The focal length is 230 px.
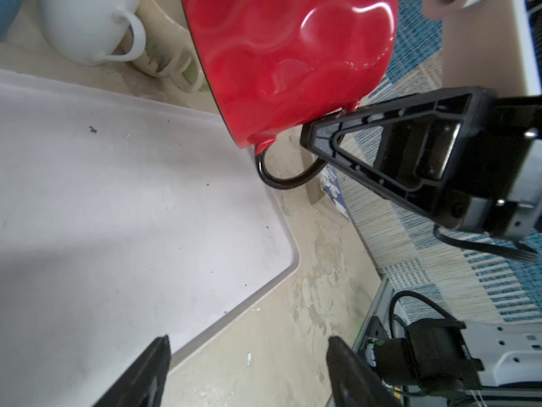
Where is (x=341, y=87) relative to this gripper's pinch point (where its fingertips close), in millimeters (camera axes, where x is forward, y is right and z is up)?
(16, 42, 101)

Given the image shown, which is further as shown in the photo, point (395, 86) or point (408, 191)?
point (395, 86)

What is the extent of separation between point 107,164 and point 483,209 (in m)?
0.276

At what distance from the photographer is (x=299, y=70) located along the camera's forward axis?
0.104 m

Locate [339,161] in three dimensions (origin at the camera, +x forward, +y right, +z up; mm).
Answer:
(140, 40, 24)

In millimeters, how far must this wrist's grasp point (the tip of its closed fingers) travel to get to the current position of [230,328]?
162

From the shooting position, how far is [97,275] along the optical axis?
0.165 meters

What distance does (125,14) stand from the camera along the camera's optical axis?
0.190 metres

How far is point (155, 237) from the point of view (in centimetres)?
20.8

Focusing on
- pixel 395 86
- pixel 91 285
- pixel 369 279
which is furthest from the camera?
pixel 395 86

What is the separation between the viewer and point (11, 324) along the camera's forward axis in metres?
0.126

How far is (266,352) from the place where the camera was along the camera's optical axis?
26.3 cm

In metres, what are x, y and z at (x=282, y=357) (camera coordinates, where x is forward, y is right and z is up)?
(0.278, 0.012, -0.172)

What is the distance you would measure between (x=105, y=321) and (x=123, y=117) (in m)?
0.182

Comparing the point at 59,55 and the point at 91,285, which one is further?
the point at 59,55

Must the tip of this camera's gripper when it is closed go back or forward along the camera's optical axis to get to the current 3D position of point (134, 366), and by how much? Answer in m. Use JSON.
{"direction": "back", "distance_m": 0.026}

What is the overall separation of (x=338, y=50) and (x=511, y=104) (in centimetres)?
9.5

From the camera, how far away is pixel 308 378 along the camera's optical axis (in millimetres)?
298

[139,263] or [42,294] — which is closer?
[42,294]

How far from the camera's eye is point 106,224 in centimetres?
18.1

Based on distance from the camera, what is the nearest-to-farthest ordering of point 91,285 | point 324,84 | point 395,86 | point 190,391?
point 324,84 → point 91,285 → point 190,391 → point 395,86

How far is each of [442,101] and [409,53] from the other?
60.5cm

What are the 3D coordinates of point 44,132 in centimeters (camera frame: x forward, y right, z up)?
(16.8, -18.6, 5.4)

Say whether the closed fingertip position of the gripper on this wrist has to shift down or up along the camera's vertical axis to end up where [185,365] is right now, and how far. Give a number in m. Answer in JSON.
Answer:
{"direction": "down", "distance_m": 0.081}

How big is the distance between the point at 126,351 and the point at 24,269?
0.087m

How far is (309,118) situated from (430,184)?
3.15 inches

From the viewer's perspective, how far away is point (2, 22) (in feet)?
0.519
